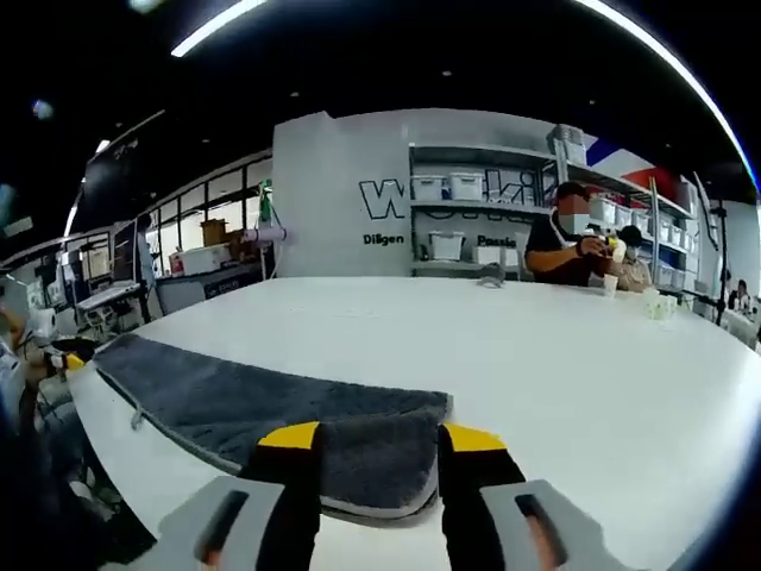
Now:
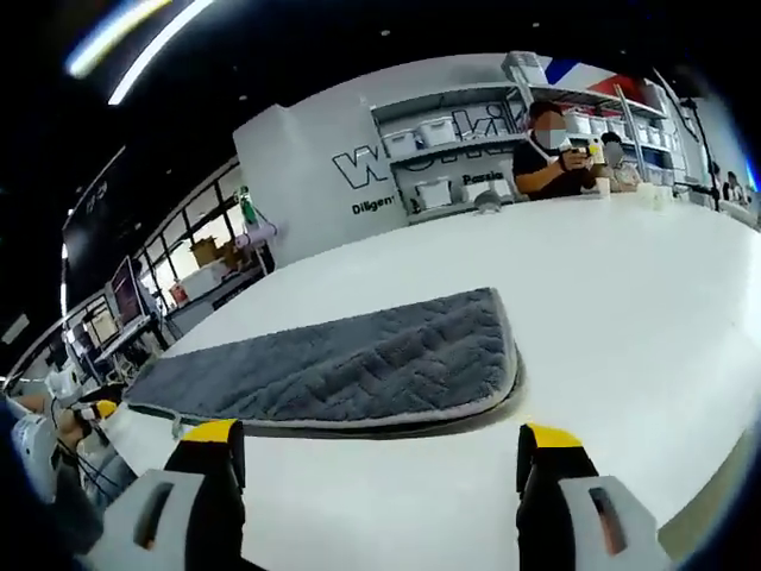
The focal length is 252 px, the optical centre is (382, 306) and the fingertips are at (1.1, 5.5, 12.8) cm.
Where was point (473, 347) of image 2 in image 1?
[406, 456]
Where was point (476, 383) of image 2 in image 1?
[394, 492]
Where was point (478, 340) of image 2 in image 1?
[412, 451]
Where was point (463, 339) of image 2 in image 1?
[401, 444]
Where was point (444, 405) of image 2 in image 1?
[361, 502]
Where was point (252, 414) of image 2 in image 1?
[204, 444]
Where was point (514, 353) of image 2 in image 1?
[435, 475]
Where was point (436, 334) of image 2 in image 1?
[381, 431]
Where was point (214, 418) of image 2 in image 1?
[171, 429]
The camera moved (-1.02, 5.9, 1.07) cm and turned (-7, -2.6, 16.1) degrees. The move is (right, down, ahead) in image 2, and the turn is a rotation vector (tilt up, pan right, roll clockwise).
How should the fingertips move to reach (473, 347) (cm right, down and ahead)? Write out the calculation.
In image 1: (406, 456)
Lens distortion: too large to triangulate
Depth ≈ 17.9 cm
Right of the camera ≈ 6.8 cm
Down from the camera ≈ 3.1 cm
Offset = (right, down, depth) − fingertips = (6.8, 3.1, 17.9) − (1.1, 5.5, 12.8) = (5.7, -2.4, 5.1) cm
Between the fingers? no
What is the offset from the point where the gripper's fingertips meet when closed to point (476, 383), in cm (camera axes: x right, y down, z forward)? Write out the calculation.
In image 1: (394, 492)
Lens distortion: too large to triangulate
Depth ≈ 14.8 cm
Right of the camera ≈ 6.0 cm
Down from the camera ≈ 4.9 cm
Offset = (right, down, depth) − fingertips = (6.0, 4.9, 14.8) − (1.1, 5.5, 12.8) = (4.9, -0.6, 2.0) cm
Between the fingers? no
